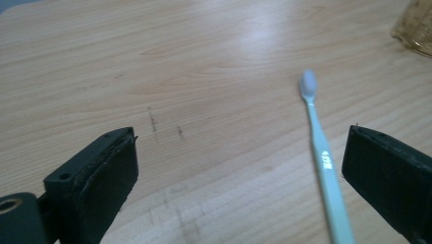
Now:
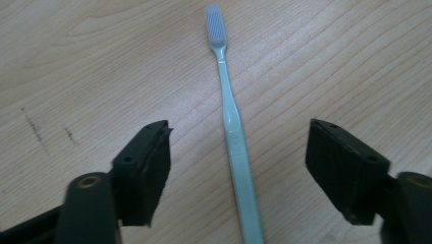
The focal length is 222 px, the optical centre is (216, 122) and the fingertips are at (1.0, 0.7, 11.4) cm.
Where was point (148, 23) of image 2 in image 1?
[256, 76]
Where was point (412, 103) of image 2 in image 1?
out of view
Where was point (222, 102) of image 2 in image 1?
[311, 132]
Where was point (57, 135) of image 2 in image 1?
[169, 130]
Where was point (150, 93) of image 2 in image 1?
[252, 116]
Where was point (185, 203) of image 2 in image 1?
[275, 209]
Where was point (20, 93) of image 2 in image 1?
[151, 98]
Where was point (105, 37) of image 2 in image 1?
[224, 78]
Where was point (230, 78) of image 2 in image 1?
[319, 117]
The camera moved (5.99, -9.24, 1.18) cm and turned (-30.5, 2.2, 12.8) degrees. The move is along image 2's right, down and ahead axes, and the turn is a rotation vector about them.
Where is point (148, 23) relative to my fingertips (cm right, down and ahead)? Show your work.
In image 1: (256, 76)
Lens distortion: small
With the camera's turn undone = (256, 76) rotated by (30.5, -2.2, -12.8) degrees = (228, -88)
Disparity in y = -88 − 23 = -111 px
Pixels from centre = -88 − 122 = -210 px
Depth = (focal length × move down − pixels from centre × move ahead) / disparity = (222 × (-9.24) − (-210) × 1.18) / (-111) = (-2051.28 − (-247.8)) / (-111) = -1803.48 / (-111) = 16.2 cm
Right of the camera = (x − centre x) × depth / focal length = (148 − 216) × 16.2 / 222 = -5.0 cm
Down from the camera = (y − centre y) × depth / focal length = (23 − 122) × 16.2 / 222 = -7.2 cm
From the fingertips = (right, down, depth) − fingertips = (-5.0, -7.2, 16.2) − (1.0, 0.7, 11.4) = (-6.0, -7.9, 4.8) cm
Is that point where the fingertips would close? no
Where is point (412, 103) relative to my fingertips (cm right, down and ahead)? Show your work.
In image 1: out of view, so can't triangulate
Depth by eye ≈ 15.0 cm
Right of the camera ≈ 13.4 cm
Down from the camera ≈ -1.3 cm
From the fingertips = (right, down, depth) − fingertips = (13.4, -1.3, 15.0) − (1.0, 0.7, 11.4) = (12.4, -2.0, 3.6) cm
Is that point where the fingertips would close? no
